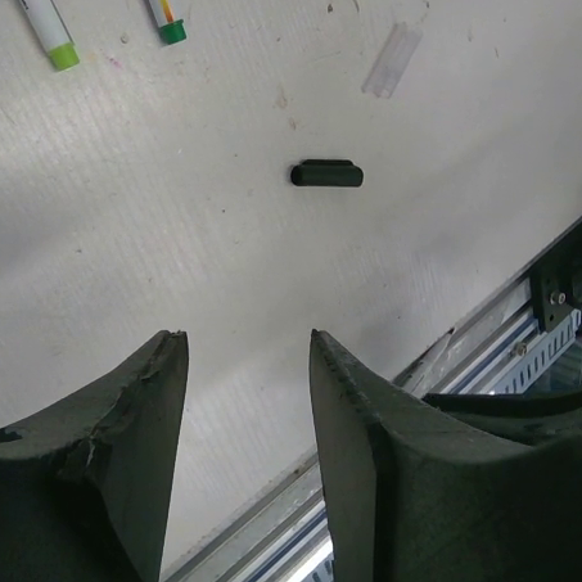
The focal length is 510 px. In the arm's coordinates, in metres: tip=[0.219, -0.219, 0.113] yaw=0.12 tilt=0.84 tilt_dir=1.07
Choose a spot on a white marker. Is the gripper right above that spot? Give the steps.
White marker: pixel (49, 18)
Spot straight below the gripper: (132, 279)
Gap right in the picture ≈ -0.031 m
Gap up in the picture ≈ 0.102 m
Picture right, in the arm's axes = (cos(yaw), sin(yaw)) = (cos(0.12), sin(0.12)) = (0.993, 0.120)
Picture up, in the arm's axes = (-sin(yaw), cos(yaw)) = (-0.120, 0.993)
Move = gap right × picture right + gap up × picture up = -0.031 × (0.993, 0.120) + 0.102 × (-0.120, 0.993) = (-0.043, 0.098) m
Goal = tip + move = (0.219, -0.219) + (-0.043, 0.098) = (0.176, -0.121) m
Distance to move = √((-0.043)² + 0.098²) = 0.107 m
Lined up (within 0.02 m)? 0.107 ≥ 0.02, so no
